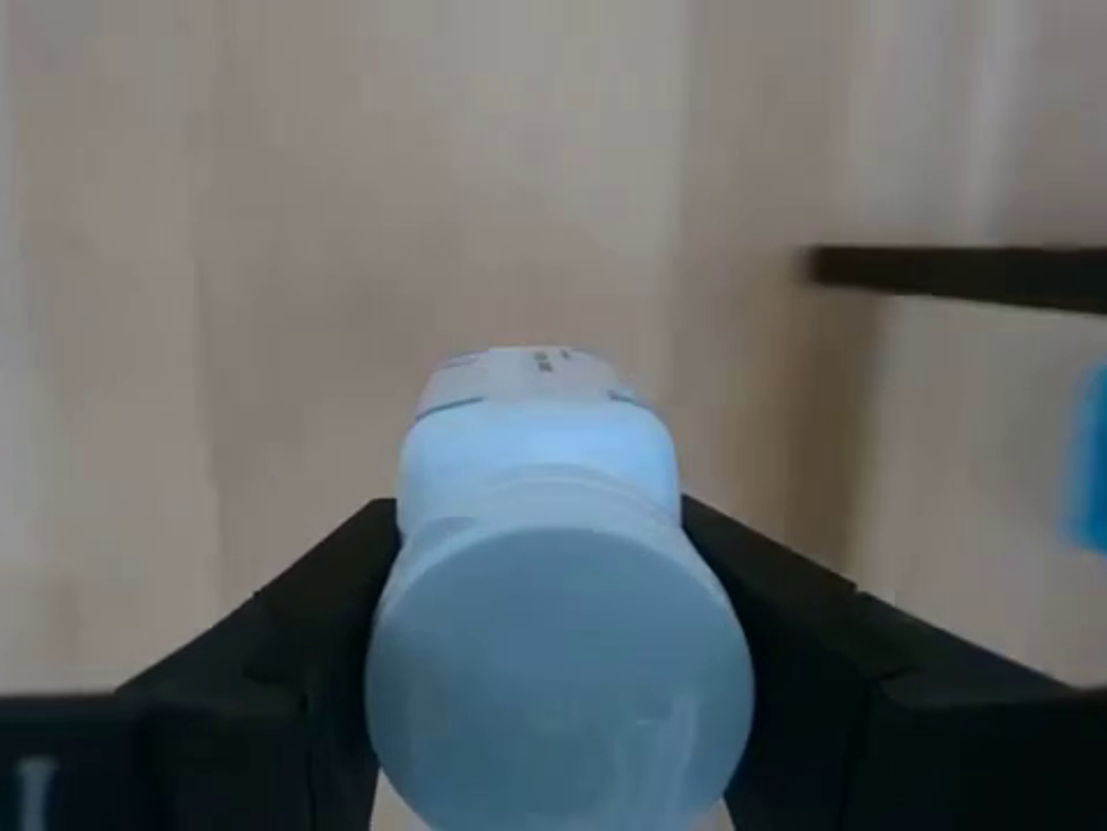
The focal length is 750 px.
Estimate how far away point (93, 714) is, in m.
0.035
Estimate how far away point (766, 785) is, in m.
0.074
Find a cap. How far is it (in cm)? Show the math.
Location: (404, 624)
Opposite edges: (369, 652), (745, 648)
Size in the image = sqrt((745 - 369)^2 + (652 - 648)^2) = 376 px
Physical size ≈ 3.7 cm
Depth = focal length * physical size / size in the image = 750 * 3.7 / 376 = 7.4 cm
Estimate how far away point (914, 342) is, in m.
0.209
